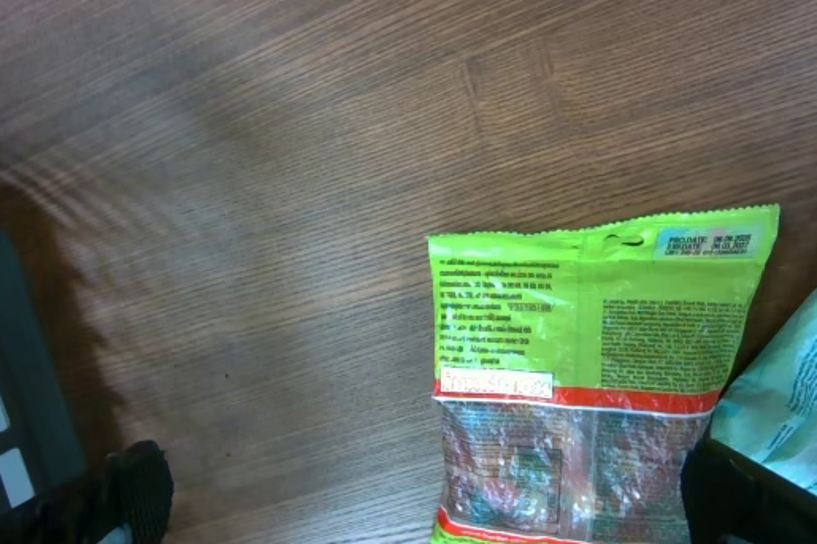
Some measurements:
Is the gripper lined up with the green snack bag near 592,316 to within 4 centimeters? no
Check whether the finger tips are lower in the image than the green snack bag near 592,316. Yes.
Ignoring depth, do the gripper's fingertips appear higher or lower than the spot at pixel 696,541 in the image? In the image, the gripper's fingertips appear higher than the spot at pixel 696,541.
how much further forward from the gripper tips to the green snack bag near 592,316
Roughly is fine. Looks like 12 centimeters.
